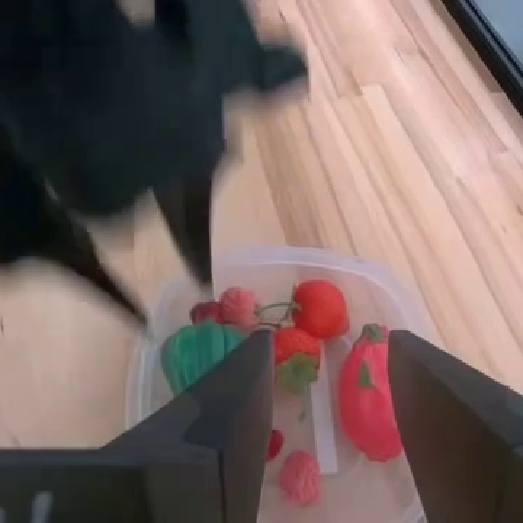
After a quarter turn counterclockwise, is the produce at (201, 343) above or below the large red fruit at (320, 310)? Below.
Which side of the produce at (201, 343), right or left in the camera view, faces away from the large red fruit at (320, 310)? Left.
